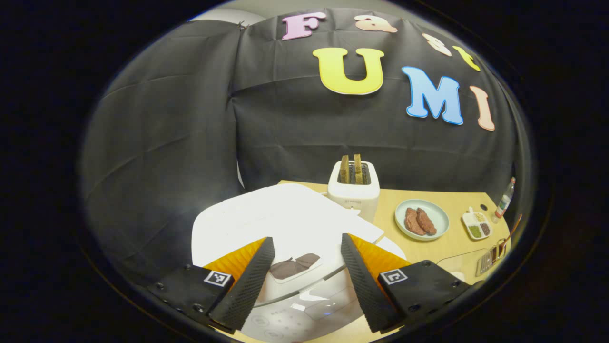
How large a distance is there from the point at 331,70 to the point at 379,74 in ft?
0.758

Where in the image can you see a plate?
(435,216)

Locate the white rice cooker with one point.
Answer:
(285,224)

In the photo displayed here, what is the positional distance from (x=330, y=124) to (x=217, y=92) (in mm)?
680

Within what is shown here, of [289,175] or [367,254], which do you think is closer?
[367,254]

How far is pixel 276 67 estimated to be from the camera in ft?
2.011

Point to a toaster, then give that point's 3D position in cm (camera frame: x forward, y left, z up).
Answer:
[354, 190], at (36.4, -12.2, -4.4)

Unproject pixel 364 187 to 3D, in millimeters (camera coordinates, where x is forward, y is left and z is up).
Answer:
(367, -151, -35)

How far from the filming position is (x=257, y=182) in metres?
0.964

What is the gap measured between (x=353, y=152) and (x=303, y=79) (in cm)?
48.8

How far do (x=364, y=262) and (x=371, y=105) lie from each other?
71.1 centimetres

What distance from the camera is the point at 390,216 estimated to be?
0.458 m

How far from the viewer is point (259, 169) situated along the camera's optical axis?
2.984 feet

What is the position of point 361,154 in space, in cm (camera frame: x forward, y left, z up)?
(70.6, -27.6, 11.5)

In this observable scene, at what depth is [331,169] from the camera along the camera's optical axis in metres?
0.786

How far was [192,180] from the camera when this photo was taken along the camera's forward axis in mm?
630

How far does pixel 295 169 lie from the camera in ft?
2.756

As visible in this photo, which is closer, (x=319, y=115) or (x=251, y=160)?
(x=319, y=115)

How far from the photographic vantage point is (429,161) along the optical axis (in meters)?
0.582

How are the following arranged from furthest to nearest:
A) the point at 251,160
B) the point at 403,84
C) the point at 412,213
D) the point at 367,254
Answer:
the point at 251,160, the point at 403,84, the point at 412,213, the point at 367,254
